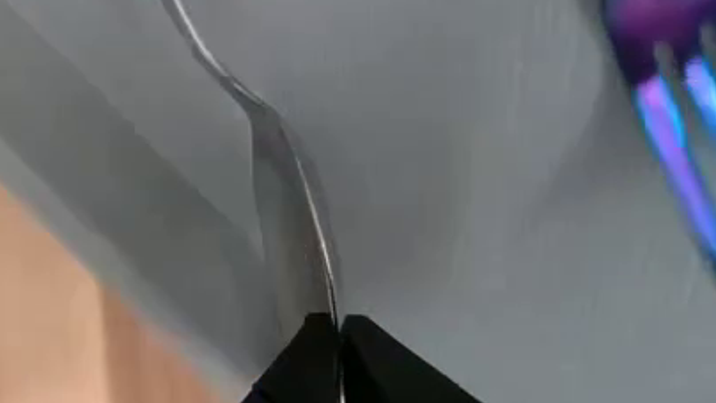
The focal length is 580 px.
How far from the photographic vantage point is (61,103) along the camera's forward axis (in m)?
0.12

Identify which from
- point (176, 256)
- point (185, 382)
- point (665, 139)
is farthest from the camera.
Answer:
point (185, 382)

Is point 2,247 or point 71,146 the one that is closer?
point 71,146

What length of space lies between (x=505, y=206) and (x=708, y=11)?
4.2cm

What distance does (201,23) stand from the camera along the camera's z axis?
0.11 metres

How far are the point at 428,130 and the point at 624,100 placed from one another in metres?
0.03

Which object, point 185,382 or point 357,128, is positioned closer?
point 357,128

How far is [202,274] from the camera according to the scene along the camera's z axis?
4.99 inches

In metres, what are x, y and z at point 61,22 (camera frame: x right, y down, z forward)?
(-0.062, -0.038, 0.116)

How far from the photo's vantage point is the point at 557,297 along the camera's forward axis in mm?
113

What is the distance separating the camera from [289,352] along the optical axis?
0.280 ft

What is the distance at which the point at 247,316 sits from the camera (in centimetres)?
12.9

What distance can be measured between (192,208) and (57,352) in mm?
74

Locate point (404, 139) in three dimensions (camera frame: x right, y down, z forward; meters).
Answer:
(0.008, -0.012, 0.111)

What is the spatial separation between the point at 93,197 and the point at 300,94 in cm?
5.3

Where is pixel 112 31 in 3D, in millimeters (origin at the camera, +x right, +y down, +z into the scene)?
(-51, -35, 116)

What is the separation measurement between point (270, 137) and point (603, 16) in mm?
62

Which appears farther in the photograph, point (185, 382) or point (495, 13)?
point (185, 382)

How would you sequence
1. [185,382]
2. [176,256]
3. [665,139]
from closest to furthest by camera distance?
[665,139]
[176,256]
[185,382]

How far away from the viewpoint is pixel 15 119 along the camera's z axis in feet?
0.40

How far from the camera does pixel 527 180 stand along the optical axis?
109 millimetres

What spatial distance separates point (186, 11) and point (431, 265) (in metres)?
0.07

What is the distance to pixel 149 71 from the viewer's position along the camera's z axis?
4.61 inches
